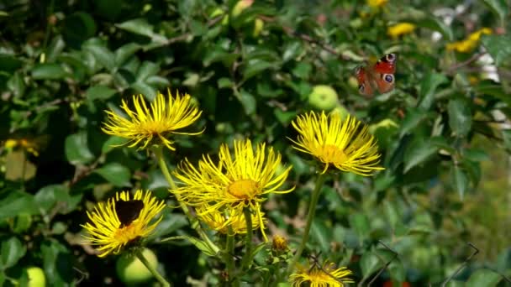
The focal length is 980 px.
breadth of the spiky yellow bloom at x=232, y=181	8 cm
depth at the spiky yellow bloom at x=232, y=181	69 cm
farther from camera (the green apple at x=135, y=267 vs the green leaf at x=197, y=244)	the green apple
